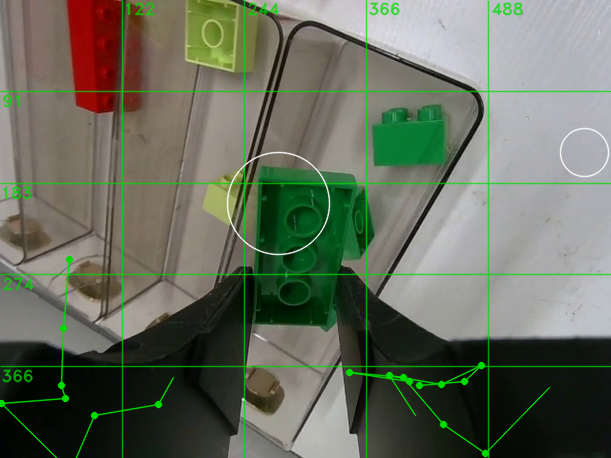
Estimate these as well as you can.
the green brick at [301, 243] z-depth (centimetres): 12
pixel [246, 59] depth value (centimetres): 20
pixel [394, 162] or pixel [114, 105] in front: pixel [394, 162]
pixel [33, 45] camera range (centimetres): 27
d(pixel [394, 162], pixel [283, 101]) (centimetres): 8
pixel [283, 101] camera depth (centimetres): 21
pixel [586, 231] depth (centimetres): 18
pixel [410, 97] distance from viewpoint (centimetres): 19
